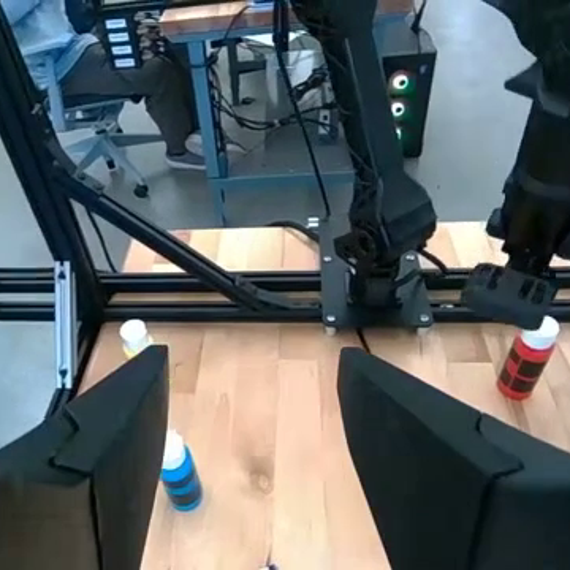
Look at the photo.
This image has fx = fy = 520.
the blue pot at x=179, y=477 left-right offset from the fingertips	left by 3.8 centimetres
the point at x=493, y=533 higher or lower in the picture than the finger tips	lower
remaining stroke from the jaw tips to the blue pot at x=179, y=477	26.3 centimetres
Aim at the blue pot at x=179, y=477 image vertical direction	down
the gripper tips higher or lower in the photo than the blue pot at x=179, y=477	higher
